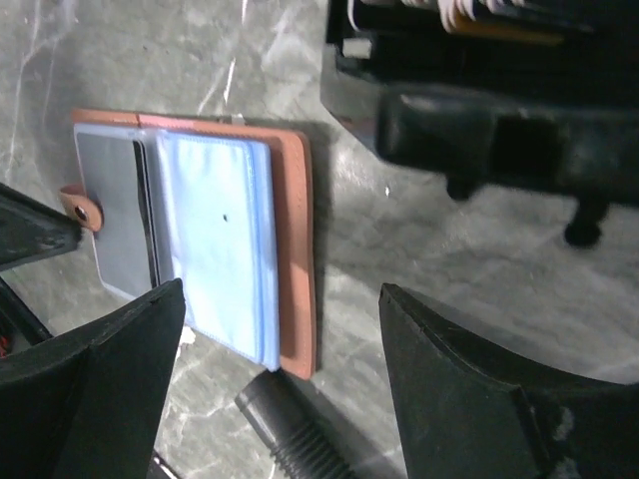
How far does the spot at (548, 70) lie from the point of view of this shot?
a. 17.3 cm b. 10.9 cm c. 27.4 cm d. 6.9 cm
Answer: b
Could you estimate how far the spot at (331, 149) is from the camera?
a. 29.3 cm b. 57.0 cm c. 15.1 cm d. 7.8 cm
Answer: c
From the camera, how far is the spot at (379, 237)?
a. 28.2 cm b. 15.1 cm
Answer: b
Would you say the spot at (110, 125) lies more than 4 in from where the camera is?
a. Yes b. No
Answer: a
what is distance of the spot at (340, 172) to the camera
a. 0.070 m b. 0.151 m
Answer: b
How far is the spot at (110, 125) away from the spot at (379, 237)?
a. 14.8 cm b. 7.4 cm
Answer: a
